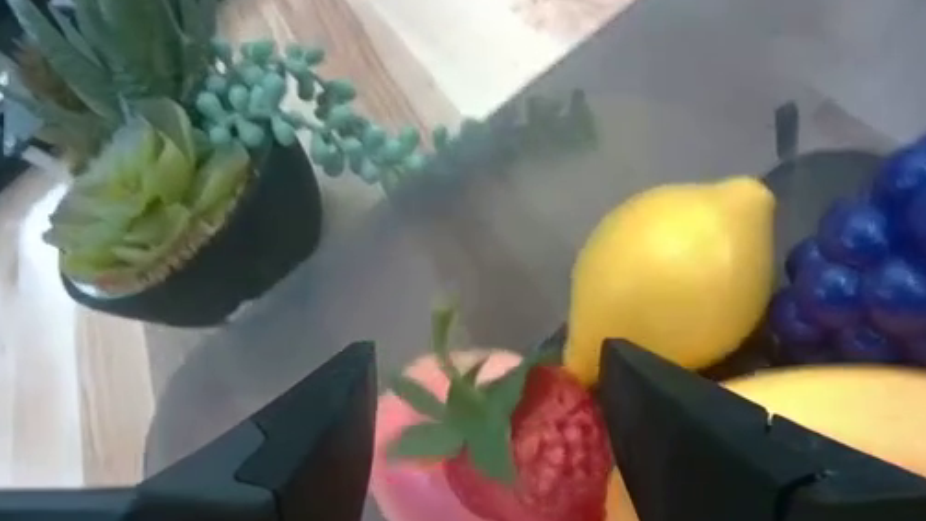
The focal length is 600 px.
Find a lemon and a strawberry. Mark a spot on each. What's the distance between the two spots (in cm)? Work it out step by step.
Lemon: pixel (674, 267), depth ≈ 13.3 cm
Strawberry: pixel (514, 433), depth ≈ 12.7 cm
Difference in the image plane ≈ 5.1 cm
Depth difference = 13.3 - 12.7 = 0.6 cm
Distance = sqrt(difference in the image plane^2 + depth difference^2) = sqrt(5.1^2 + 0.6^2) = 5.1 cm
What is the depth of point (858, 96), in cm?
15.4
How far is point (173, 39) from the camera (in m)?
0.201
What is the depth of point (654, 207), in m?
0.140
